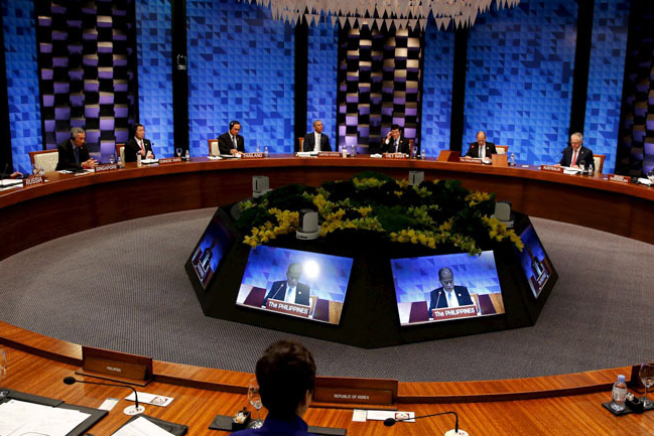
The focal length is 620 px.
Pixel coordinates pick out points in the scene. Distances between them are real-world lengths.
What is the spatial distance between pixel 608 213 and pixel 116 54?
8135mm

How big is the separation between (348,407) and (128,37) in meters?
9.40

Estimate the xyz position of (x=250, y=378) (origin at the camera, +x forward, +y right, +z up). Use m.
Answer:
(2.96, -0.36, -0.75)

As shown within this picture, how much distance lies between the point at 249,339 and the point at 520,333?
7.10ft

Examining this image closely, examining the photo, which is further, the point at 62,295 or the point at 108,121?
the point at 108,121

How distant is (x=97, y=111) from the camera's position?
10590mm

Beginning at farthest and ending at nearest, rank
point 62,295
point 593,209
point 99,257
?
point 593,209 → point 99,257 → point 62,295

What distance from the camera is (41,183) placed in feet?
23.0

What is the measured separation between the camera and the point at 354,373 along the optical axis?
4311mm

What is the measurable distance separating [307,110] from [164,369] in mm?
9038

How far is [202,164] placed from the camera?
349 inches

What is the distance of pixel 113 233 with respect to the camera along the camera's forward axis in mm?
7775

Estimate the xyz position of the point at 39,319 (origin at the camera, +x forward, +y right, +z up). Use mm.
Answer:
(5160, -2301, -815)

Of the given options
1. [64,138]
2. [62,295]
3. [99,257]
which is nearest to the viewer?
[62,295]

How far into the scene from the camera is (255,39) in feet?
37.0

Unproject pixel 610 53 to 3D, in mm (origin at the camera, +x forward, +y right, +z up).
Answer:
(10254, 4812, 2792)

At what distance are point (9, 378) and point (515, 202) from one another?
24.4ft

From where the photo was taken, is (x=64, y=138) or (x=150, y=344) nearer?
(x=150, y=344)

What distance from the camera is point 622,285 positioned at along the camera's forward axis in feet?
20.0

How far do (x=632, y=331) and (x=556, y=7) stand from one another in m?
7.50

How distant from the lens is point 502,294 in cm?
508

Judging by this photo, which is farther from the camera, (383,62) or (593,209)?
(383,62)

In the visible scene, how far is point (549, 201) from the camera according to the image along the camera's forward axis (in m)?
8.72
